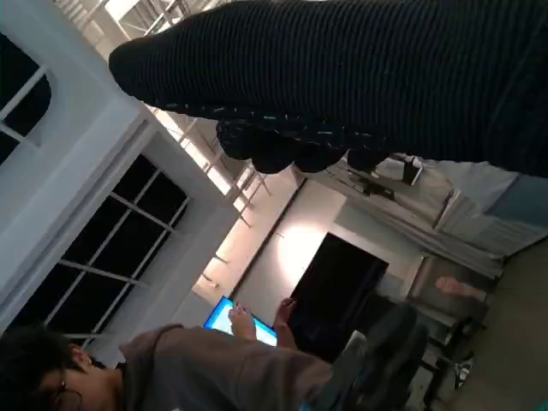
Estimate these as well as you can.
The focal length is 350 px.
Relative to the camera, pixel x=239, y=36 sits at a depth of 6.7 centimetres.
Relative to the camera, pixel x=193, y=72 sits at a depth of 7.3 centimetres.
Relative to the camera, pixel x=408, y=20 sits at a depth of 5.6 centimetres.
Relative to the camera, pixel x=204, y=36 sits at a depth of 7.1 centimetres.
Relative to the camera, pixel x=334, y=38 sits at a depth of 6.0 centimetres.
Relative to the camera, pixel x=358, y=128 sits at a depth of 6.4 centimetres.
